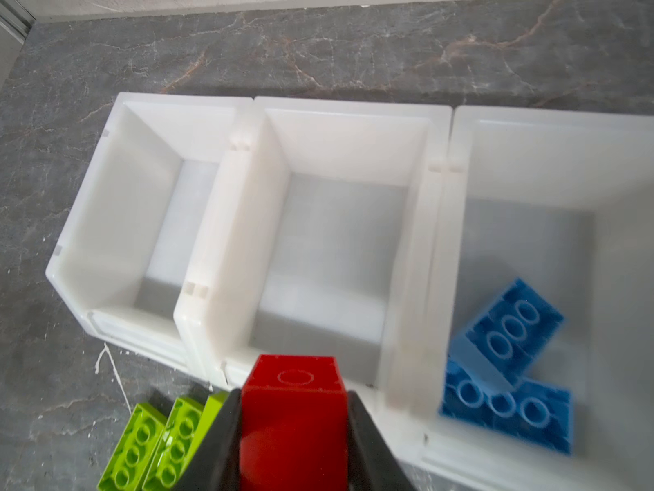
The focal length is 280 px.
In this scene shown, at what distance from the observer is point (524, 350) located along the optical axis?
0.162 meters

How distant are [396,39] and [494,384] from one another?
27.8 cm

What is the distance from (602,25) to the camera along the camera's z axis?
246 millimetres

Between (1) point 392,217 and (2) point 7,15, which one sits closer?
(1) point 392,217

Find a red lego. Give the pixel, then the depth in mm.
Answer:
(293, 408), 80 mm

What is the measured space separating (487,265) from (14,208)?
0.504m

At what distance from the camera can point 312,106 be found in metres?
0.169

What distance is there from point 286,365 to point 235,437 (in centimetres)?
3.4

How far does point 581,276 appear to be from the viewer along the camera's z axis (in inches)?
7.87

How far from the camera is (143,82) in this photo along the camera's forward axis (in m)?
0.310

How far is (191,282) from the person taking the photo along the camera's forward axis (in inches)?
5.93

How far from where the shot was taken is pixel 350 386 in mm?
185

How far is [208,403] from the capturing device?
0.180m

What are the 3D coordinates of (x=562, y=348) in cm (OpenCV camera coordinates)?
(14.6, 6.0, 19.1)

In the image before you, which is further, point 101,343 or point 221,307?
point 101,343

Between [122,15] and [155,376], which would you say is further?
[122,15]

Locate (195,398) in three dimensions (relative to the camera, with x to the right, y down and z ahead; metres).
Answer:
(-0.108, 0.116, 0.212)

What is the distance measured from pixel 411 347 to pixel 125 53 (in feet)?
1.490
